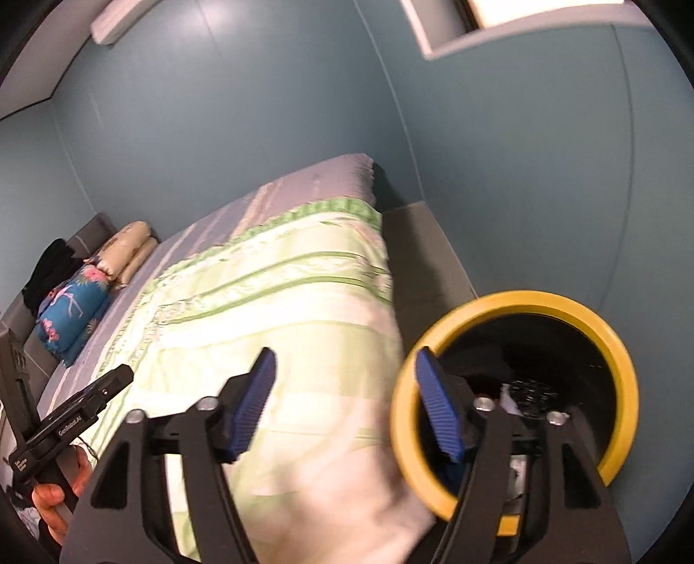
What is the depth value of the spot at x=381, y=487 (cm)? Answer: I'd estimate 22.3 cm.
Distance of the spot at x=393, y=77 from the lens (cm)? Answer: Roughly 108.0 cm.
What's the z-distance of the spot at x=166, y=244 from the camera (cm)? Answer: Its depth is about 169.0 cm.
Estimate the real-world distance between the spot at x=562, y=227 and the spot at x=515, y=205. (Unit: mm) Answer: Somewhere around 164 mm.
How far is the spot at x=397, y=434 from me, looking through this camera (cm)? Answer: Close to 21.7 cm.
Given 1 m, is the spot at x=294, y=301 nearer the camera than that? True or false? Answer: True
